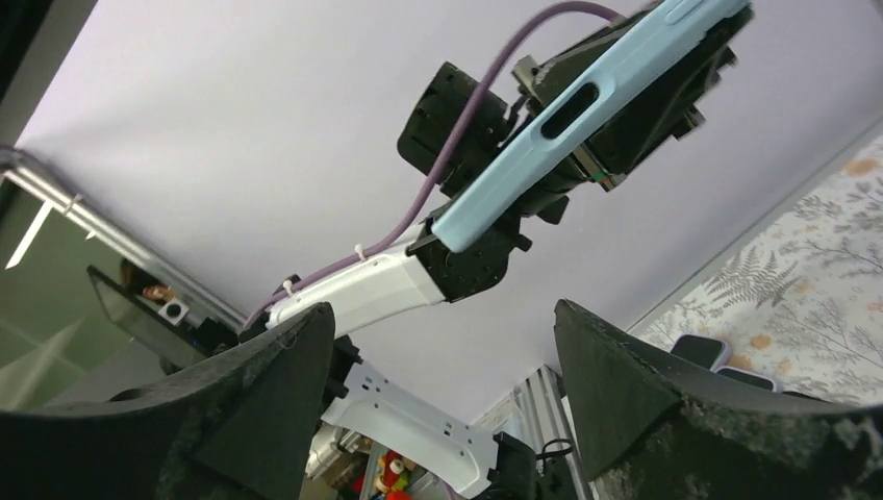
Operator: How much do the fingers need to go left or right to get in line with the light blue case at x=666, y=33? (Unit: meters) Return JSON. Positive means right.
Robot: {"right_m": 0.057}
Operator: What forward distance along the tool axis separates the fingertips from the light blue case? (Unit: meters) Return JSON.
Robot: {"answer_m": 0.034}
